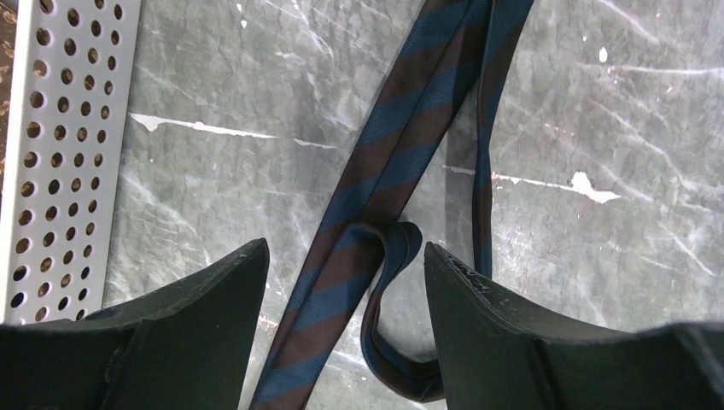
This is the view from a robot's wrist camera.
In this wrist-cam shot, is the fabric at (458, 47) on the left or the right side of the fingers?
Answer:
Right.
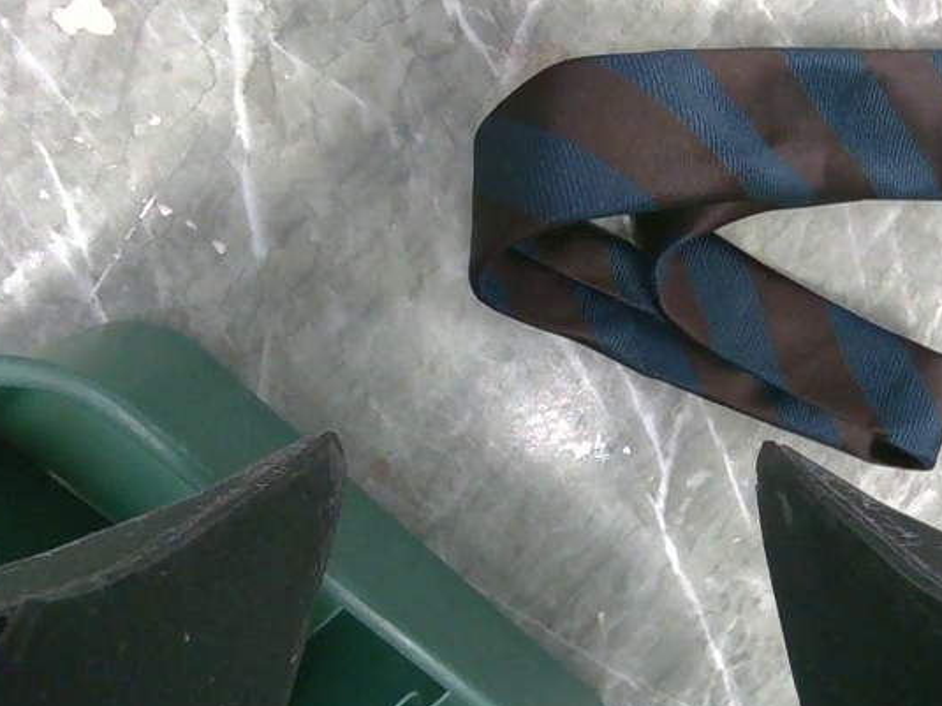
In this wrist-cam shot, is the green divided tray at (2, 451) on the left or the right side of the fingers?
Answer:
Left.
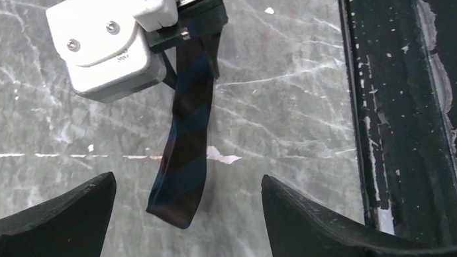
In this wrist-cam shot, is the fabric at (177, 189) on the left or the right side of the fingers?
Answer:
Left.
